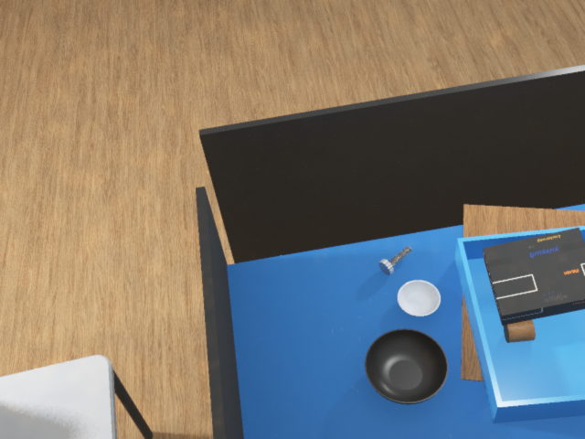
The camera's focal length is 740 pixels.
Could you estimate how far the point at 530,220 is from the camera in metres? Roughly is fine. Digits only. 1.7
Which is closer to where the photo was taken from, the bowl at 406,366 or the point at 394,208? bowl at 406,366
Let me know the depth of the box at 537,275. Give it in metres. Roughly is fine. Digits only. 1.5
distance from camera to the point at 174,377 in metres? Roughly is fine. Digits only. 2.3
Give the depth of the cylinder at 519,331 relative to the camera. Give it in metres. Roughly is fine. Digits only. 1.5
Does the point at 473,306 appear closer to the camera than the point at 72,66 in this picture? yes
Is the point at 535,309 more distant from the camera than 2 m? no
